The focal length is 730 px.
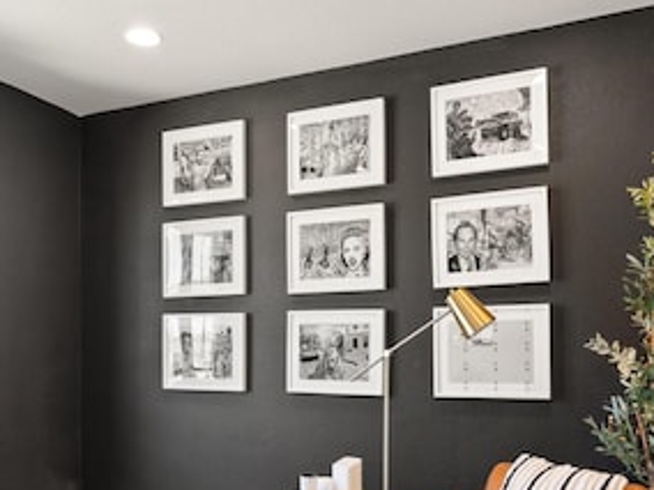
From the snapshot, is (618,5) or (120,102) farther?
(120,102)

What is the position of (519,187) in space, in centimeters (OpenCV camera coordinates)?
(86, -24, 336)

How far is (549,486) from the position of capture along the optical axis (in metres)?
2.39

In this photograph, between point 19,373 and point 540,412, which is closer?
point 540,412

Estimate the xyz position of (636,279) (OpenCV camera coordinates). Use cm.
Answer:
(129, 15, 307)

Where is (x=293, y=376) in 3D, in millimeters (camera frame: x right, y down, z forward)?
(-175, 686, 3714)

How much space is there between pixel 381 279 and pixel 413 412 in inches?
26.2

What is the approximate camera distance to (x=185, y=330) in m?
4.02

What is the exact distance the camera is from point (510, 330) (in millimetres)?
3263

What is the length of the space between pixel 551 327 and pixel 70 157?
294 centimetres

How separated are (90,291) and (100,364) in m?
0.45

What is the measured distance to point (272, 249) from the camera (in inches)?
153

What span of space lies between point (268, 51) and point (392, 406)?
1.81 metres

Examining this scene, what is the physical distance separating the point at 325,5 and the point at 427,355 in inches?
63.3

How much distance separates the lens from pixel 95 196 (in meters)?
4.41

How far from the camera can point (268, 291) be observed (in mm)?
3866

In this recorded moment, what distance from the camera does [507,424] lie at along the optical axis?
323cm

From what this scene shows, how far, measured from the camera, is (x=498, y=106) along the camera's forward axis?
3.44m

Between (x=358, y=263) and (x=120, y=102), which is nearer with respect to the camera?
(x=358, y=263)

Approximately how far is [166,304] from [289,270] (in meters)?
0.81

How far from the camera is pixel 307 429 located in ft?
12.0
